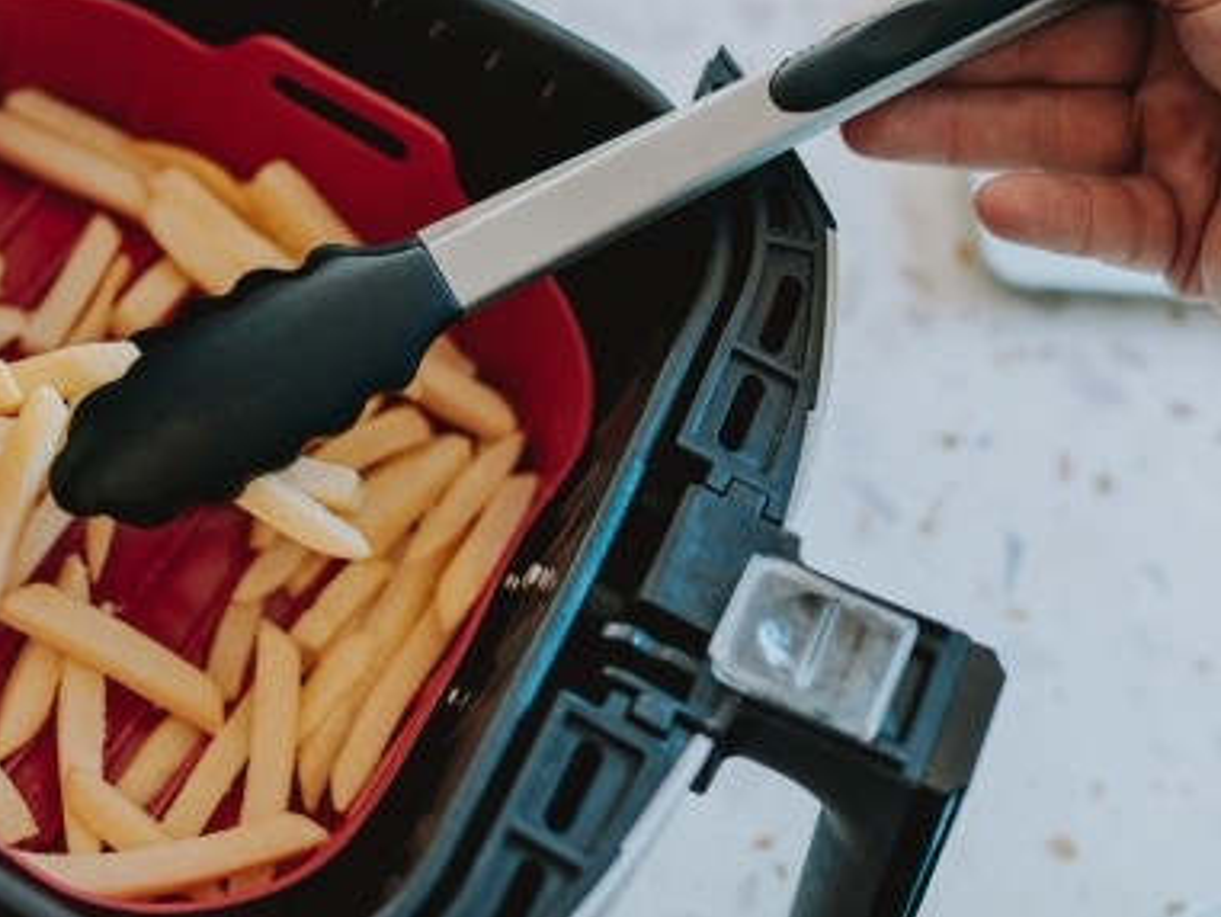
**I want to know how far the red silicone liner at (33, 245) is from the camera.**
~72.4cm

**What gripper opening do I need for the black silicone tong tip at (251, 383)?**
~3.5cm

**Before I go further, how long is the black silicone tong tip at (251, 383)?**
~8.7cm

**how far apart the red silicone liner at (33, 245) and the black basket at (520, 690)**
~20.1cm

